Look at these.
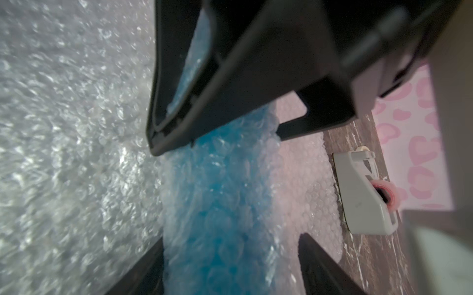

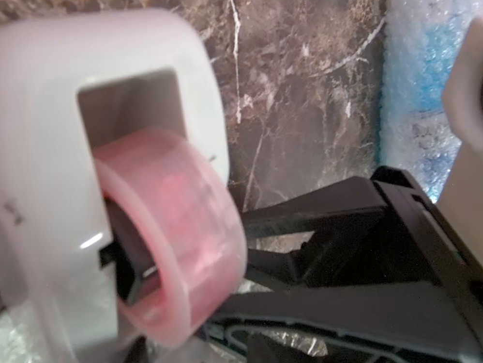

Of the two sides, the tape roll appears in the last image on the left.
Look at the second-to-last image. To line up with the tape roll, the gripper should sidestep right.
